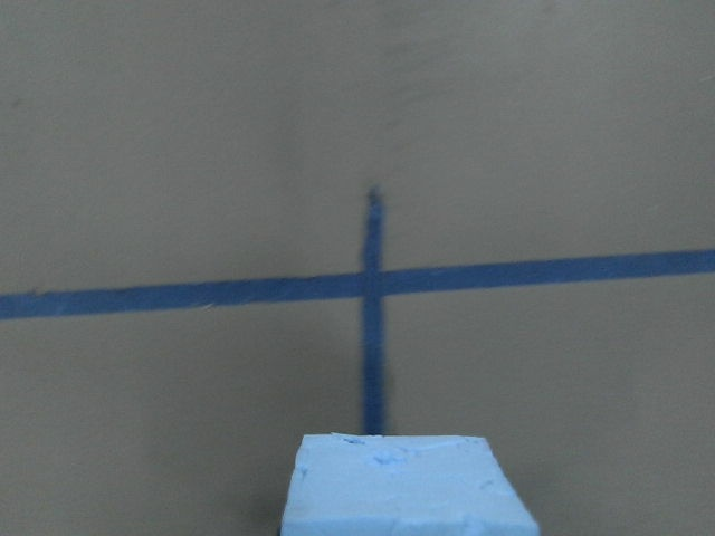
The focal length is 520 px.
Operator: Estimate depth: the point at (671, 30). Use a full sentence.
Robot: The estimated depth of the point at (671, 30) from the camera is 0.219 m.
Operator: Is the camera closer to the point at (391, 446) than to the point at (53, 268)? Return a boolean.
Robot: True
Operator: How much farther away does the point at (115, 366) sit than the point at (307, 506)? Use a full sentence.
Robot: How much farther the point at (115, 366) is than the point at (307, 506) from the camera: 0.087 m.
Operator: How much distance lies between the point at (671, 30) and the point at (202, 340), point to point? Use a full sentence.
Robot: Going straight from the point at (671, 30) to the point at (202, 340) covers 0.234 m.
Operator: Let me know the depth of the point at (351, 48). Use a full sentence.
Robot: The camera depth at the point at (351, 48) is 0.214 m.
